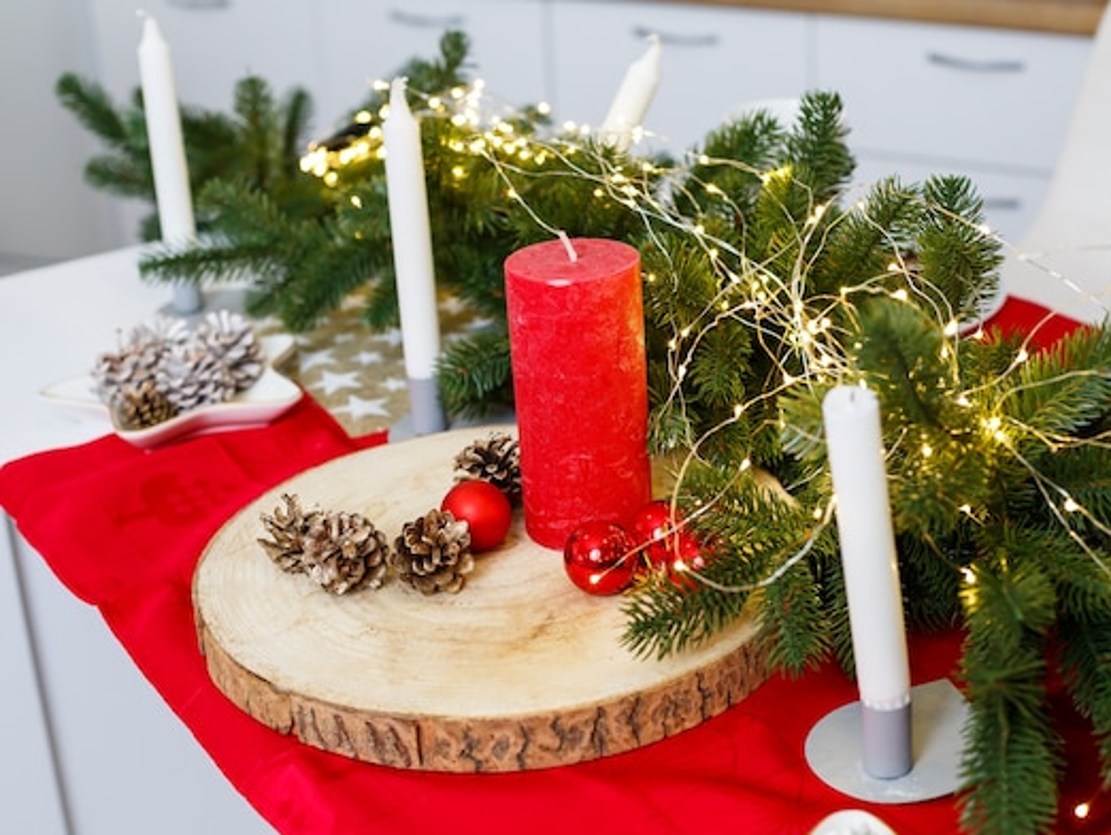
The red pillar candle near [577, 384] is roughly 0.07 m across.
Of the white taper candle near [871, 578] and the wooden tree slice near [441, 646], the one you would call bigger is the wooden tree slice.
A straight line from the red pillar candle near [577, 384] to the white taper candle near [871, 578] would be 0.23 m long.
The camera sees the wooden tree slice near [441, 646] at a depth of 1.23 m.
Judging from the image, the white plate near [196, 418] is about 0.17 m long.
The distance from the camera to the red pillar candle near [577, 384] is 1.26 m.
